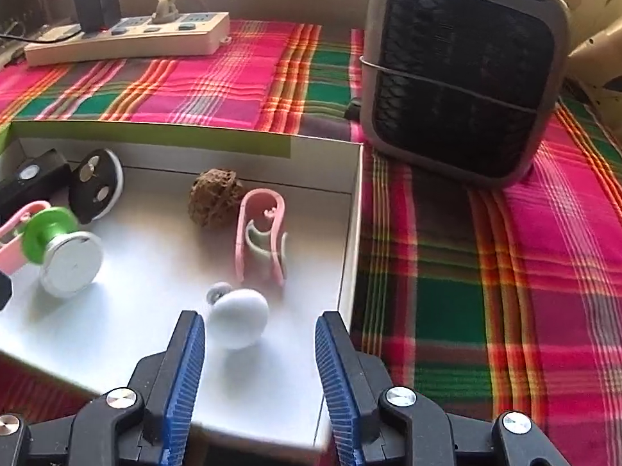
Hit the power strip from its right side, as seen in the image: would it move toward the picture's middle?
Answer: no
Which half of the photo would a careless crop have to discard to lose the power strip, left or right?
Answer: left
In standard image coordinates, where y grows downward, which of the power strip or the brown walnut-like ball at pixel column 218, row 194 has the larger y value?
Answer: the brown walnut-like ball
